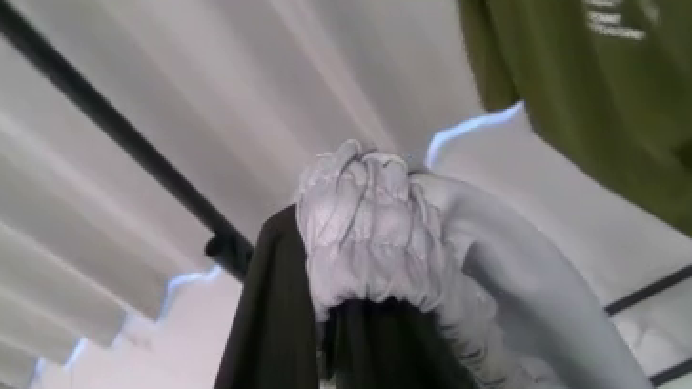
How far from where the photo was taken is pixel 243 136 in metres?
1.383

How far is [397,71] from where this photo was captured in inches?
54.23

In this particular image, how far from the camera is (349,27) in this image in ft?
4.126

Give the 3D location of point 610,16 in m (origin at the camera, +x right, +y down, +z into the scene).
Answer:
(0.217, -0.147, 0.564)

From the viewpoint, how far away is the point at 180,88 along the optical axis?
1.246 metres

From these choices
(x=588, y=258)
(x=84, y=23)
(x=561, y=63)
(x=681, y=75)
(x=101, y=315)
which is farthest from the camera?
(x=101, y=315)

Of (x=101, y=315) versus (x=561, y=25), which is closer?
(x=561, y=25)

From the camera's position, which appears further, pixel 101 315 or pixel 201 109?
pixel 101 315

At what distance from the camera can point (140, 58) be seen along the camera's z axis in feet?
3.830

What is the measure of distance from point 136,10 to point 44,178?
43.3cm

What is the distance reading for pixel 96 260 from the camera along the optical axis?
1459 mm

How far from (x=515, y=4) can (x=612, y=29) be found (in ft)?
0.336

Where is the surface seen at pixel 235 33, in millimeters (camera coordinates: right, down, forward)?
(-214, -307, 1196)

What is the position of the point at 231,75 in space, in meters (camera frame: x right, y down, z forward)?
(-0.234, -0.241, 1.259)

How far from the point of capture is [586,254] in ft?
4.116

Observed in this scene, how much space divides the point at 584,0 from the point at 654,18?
0.059 meters

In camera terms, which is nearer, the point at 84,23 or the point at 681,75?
the point at 681,75

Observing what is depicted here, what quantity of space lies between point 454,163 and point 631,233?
16.21 inches

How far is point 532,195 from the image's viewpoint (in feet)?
4.521

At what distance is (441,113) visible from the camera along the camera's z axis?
4.962ft

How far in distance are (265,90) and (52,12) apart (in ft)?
1.458

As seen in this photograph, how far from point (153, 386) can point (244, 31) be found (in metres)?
0.903

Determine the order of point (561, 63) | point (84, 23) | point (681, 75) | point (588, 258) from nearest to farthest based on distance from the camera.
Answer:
1. point (681, 75)
2. point (561, 63)
3. point (84, 23)
4. point (588, 258)
